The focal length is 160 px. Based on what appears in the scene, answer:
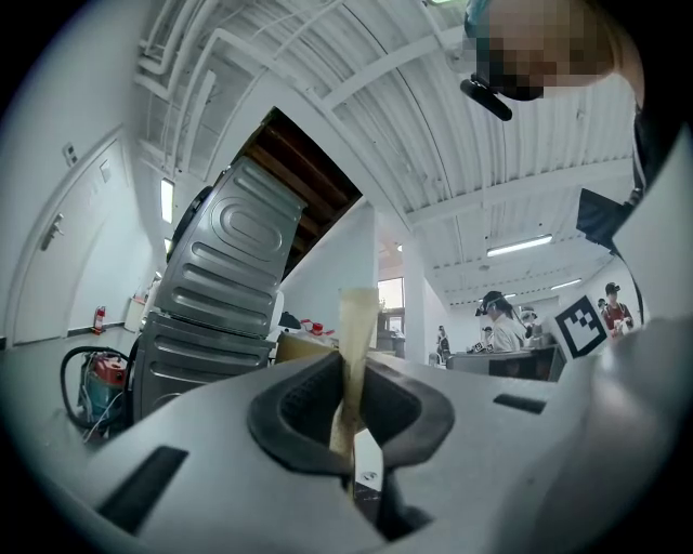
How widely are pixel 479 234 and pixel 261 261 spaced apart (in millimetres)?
3256

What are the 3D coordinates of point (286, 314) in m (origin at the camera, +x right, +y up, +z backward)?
(-0.566, -0.377, -1.472)

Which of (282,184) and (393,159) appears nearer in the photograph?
(282,184)

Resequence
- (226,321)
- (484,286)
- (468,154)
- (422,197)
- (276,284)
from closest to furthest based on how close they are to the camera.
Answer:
(226,321) → (276,284) → (468,154) → (422,197) → (484,286)

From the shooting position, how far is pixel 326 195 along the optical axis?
5.816ft

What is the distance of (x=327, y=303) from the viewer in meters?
1.674

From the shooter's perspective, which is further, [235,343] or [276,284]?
[276,284]

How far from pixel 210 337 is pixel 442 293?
5266 millimetres

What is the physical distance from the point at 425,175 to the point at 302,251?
175.9 cm

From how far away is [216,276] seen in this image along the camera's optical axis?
1.758 feet

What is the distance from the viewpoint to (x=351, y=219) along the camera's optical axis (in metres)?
2.020

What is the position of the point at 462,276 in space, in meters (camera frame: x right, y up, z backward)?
(3.088, -0.050, -3.807)

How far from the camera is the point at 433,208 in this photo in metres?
2.007

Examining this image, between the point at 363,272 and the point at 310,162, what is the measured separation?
119.3 centimetres

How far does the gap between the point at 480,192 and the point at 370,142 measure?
1.498 meters

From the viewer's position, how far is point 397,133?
4.045 ft

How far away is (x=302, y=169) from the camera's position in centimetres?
145.8

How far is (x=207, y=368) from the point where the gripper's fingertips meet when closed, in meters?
0.674

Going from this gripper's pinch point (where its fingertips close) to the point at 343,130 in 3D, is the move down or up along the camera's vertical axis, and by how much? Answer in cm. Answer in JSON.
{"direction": "up", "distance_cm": 122.1}

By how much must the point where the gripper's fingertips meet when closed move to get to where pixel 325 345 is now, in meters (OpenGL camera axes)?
(-0.114, -0.308, -0.677)

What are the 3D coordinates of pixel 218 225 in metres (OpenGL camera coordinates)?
(-0.530, 0.204, -0.562)

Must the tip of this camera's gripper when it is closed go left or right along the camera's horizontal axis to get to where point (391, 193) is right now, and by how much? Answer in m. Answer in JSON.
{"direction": "right", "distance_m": 0.502}

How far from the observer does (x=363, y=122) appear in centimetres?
117.3

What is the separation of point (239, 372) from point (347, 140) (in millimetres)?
1698

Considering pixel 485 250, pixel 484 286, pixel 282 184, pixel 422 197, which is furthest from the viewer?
pixel 484 286

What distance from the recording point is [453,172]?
1.513 metres

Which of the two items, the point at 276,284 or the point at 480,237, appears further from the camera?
the point at 480,237
